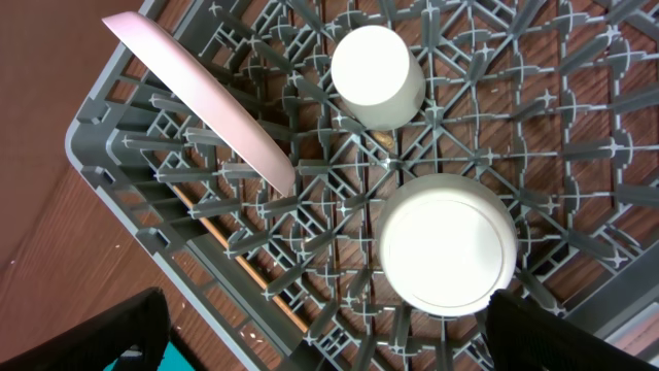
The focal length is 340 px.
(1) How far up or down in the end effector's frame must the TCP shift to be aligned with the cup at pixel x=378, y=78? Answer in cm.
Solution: 4.1 up
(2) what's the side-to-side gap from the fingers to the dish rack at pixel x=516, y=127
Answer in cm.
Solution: 17.2 right
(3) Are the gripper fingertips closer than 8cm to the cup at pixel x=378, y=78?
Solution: no
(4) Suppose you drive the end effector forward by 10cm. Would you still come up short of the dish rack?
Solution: yes
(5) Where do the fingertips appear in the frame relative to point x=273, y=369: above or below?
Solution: above
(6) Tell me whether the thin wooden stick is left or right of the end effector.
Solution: left
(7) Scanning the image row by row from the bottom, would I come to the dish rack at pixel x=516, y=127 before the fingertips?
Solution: no
